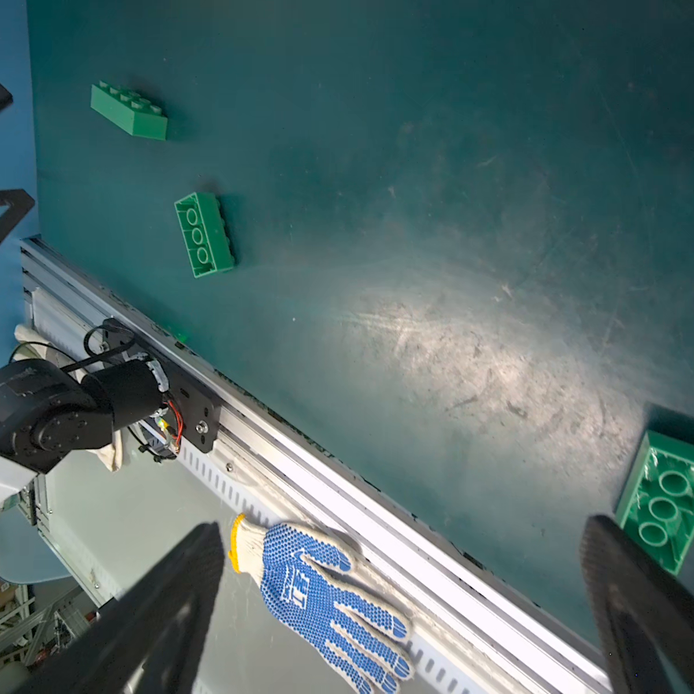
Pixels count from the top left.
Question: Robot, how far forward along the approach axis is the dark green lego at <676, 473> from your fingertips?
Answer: ~3.3 inches

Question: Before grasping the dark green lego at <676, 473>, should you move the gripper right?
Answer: Yes

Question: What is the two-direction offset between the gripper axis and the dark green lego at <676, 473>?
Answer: Right: 6.0 inches, then down: 2.8 inches

